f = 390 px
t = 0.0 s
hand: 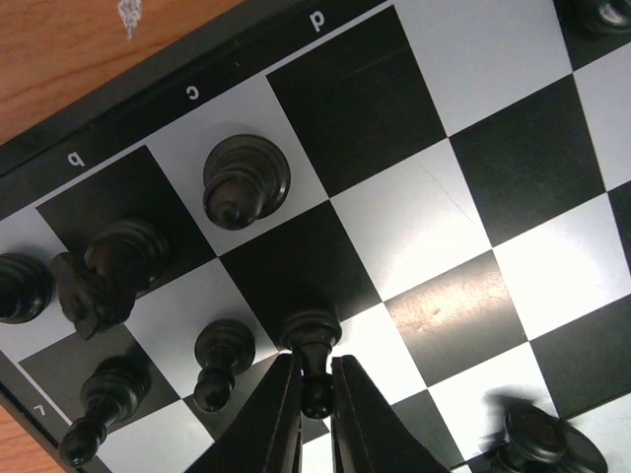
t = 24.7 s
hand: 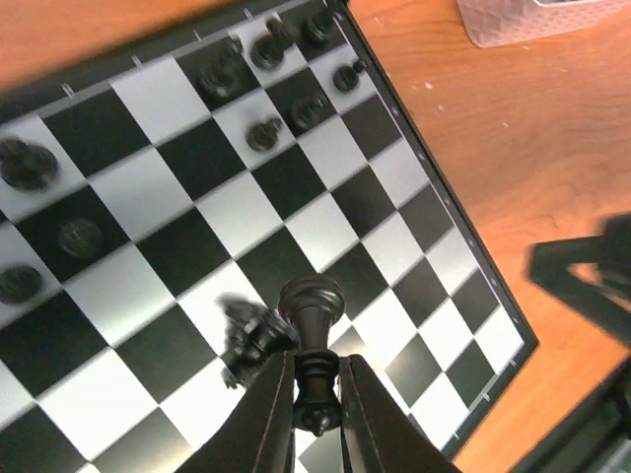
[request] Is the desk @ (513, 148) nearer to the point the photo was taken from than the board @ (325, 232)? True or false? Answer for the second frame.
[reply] False.
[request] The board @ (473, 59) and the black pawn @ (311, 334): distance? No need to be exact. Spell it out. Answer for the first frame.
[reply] Seventy-five millimetres.
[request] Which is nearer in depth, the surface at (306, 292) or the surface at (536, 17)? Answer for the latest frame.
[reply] The surface at (306, 292).
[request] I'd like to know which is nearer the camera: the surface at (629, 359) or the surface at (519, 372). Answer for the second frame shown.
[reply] The surface at (519, 372).
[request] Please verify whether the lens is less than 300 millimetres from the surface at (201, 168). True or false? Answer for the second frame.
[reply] True.
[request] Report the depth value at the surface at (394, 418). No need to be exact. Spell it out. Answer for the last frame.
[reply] Sixty millimetres.
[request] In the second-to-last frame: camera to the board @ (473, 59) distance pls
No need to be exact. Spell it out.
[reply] Eighty-six millimetres.
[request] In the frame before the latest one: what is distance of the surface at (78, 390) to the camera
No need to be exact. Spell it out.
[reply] One hundred six millimetres.
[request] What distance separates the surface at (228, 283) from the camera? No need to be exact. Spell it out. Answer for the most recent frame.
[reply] One hundred eighty-two millimetres.
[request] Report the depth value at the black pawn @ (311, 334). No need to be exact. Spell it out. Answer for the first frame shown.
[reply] Ninety-six millimetres.
